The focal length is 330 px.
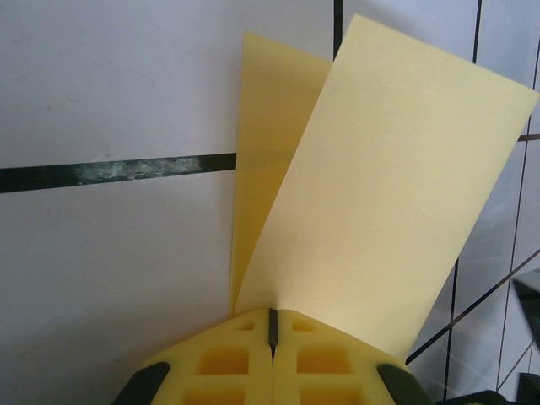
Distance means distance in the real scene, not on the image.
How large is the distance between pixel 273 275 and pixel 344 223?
25mm

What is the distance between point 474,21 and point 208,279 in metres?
0.164

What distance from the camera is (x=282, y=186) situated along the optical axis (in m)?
0.087

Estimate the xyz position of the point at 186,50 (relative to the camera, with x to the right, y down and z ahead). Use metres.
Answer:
(-0.017, -0.032, 0.070)

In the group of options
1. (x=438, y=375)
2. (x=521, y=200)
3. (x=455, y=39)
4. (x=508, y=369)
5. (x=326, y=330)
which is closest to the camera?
(x=326, y=330)

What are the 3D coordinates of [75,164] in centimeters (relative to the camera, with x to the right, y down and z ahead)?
(-3.5, -0.7, 6.0)

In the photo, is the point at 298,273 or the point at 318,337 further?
the point at 298,273

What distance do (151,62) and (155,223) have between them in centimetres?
3.3

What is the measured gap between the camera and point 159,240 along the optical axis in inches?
2.83

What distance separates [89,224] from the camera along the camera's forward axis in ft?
0.206

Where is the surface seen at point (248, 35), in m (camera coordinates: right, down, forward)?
(-0.005, -0.040, 0.078)

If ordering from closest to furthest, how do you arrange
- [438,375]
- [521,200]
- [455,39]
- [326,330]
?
[326,330] < [455,39] < [438,375] < [521,200]

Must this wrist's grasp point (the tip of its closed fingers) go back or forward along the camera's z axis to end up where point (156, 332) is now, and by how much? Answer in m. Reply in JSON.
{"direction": "back", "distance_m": 0.019}

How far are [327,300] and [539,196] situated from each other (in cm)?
26.0

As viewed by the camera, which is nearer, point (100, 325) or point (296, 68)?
point (100, 325)

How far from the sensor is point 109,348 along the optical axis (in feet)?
0.224

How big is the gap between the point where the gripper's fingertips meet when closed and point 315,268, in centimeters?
2.0

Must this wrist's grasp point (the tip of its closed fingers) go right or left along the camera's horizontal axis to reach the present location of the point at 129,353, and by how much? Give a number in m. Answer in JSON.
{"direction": "left", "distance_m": 0.031}

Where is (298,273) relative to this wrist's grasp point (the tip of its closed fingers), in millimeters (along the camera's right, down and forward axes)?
(7, -14, 1)

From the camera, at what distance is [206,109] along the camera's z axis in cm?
7.5

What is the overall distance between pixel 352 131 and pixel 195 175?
0.043m

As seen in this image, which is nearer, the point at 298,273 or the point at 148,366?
the point at 148,366

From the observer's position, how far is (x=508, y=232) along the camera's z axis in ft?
0.746

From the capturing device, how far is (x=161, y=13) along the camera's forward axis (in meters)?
0.066

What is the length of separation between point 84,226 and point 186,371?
0.033 m

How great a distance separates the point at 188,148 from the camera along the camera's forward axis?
0.073 metres

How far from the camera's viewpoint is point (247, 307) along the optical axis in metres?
0.090
